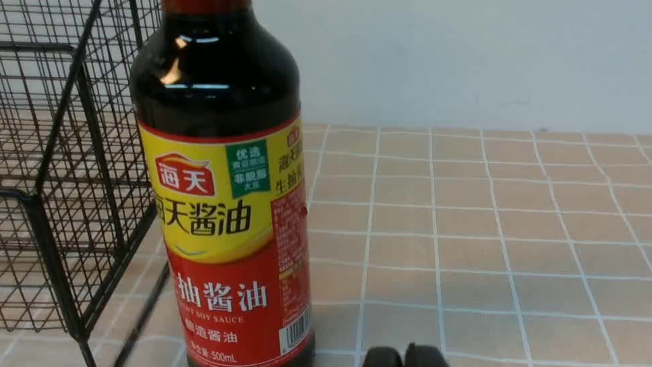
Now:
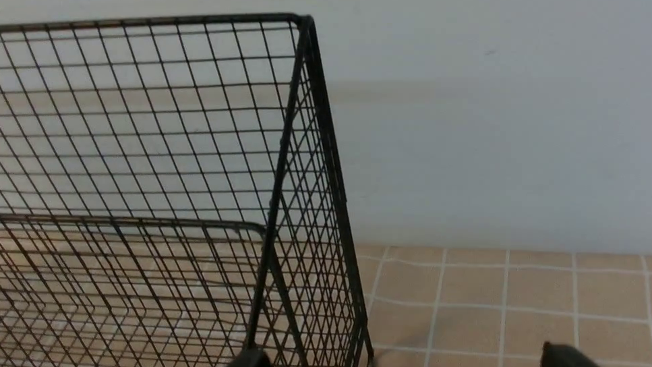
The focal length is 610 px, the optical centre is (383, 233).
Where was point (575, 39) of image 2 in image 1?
out of view
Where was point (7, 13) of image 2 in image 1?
out of view
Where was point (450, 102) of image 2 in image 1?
out of view
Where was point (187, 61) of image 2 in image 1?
out of view
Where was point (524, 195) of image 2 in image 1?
[335, 70]
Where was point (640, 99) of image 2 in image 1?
out of view
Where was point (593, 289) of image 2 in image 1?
[389, 144]
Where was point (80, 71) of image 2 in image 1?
out of view
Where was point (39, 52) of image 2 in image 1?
out of view
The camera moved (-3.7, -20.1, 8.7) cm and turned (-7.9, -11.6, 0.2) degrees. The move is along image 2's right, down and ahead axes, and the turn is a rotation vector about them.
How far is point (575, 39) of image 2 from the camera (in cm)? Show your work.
In image 1: out of view, so can't triangulate
Depth by eye ≈ 36.3 cm
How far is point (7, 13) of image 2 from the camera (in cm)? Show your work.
In image 1: out of view, so can't triangulate
Depth by eye ≈ 40.8 cm
